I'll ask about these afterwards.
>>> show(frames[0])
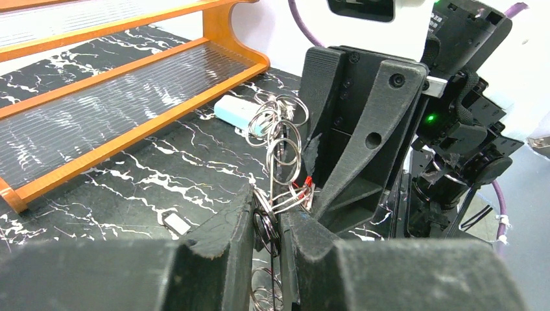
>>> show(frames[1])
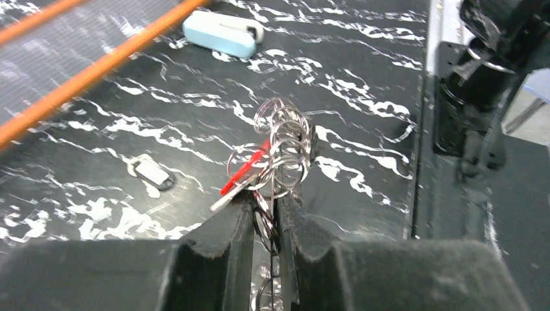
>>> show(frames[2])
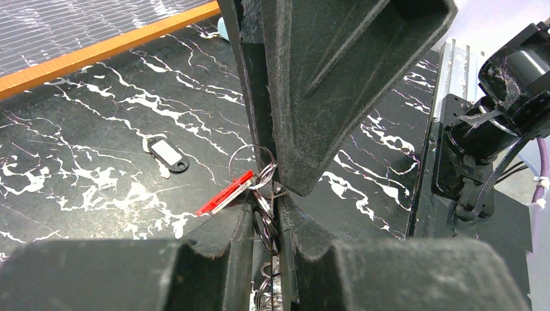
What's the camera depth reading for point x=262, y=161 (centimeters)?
11.9

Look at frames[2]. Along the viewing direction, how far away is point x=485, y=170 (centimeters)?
34.6

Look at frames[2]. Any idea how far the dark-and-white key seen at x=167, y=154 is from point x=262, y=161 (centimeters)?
18.3

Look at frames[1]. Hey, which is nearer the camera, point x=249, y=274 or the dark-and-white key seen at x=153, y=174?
point x=249, y=274

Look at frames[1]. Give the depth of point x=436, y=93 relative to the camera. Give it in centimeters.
34.2

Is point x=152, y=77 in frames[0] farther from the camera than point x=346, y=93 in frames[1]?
Yes.

